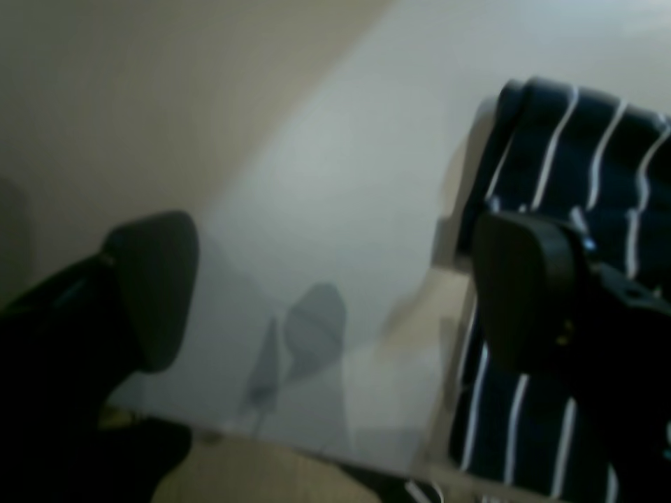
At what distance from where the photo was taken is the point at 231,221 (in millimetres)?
212

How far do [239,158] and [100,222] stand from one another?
0.084 metres

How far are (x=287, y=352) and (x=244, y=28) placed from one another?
18.8 cm

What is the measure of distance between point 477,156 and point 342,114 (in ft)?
0.259

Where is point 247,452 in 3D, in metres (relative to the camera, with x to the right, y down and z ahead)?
(-0.046, 0.105, 0.198)

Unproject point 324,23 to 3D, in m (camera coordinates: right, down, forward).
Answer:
(-0.006, -0.134, 0.224)

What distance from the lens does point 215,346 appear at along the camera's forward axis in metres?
0.206

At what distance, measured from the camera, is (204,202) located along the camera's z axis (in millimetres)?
214

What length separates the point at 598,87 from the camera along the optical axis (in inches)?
8.17

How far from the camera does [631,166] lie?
0.199 meters

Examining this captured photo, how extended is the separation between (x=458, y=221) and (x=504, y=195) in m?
0.027

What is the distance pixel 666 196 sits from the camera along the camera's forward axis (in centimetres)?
19.8

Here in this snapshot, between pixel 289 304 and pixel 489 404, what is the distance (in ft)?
0.375

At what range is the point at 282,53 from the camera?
22.3 cm

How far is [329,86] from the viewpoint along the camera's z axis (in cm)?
21.9

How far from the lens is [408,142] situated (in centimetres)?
21.2

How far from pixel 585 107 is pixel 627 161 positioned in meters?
0.038

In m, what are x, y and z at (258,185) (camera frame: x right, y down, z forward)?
(-0.043, -0.037, 0.214)
